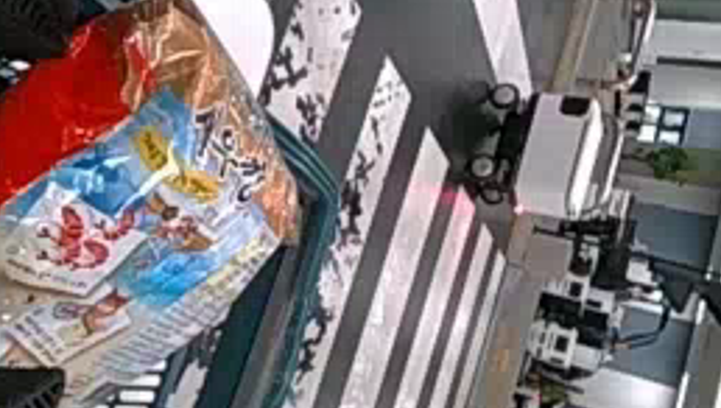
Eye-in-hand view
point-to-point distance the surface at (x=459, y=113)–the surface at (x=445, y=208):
2 ft.
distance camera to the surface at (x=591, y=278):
30 ft.
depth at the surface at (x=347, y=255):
9 ft.
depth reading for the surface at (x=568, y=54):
21 ft.
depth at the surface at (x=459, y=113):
12 ft.
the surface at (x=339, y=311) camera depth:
9 ft.
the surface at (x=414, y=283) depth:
12 ft.
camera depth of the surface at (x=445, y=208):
13 ft.
